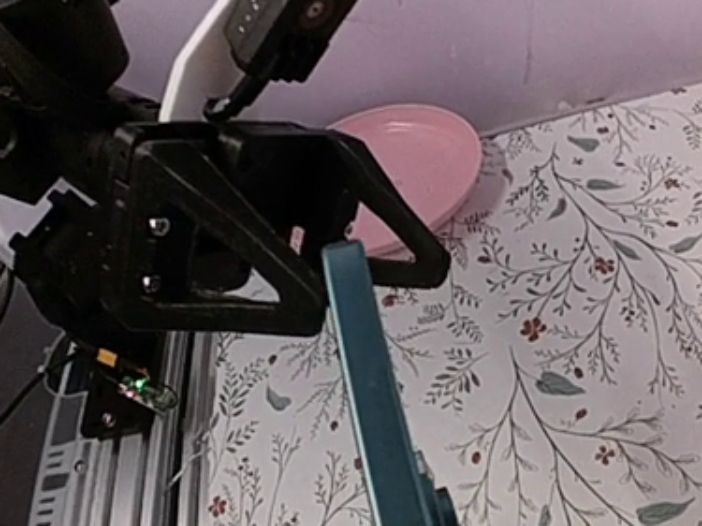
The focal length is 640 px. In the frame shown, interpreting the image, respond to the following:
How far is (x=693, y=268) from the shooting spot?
0.416m

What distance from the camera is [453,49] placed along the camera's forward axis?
609 millimetres

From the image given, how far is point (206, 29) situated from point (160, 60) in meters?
0.414

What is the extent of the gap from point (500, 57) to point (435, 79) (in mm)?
72

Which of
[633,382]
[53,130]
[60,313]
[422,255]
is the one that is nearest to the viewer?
[422,255]

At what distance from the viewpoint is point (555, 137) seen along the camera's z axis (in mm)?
562

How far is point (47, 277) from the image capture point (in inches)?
17.09

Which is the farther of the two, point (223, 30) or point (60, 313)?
point (60, 313)

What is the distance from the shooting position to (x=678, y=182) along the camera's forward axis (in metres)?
0.475

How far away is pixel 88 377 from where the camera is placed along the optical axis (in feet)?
1.760

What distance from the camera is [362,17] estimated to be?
1.917 ft

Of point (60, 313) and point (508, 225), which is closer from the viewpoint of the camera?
point (60, 313)

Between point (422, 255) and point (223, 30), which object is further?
point (422, 255)

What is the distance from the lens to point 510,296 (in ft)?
1.502

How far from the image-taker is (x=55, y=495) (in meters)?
0.465

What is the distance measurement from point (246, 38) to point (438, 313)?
0.968 feet

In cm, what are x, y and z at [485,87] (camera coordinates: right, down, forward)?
(13.9, -18.4, 64.0)

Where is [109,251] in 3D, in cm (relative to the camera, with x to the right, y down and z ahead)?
(-8.5, -0.4, 21.5)

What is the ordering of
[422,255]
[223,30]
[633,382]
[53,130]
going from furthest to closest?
[633,382] > [53,130] > [422,255] > [223,30]

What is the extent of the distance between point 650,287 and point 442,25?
1.078 feet

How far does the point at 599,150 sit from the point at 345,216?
34.3cm

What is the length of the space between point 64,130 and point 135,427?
0.907 ft

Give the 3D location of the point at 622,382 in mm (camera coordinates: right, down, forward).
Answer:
(172, 78, 379)
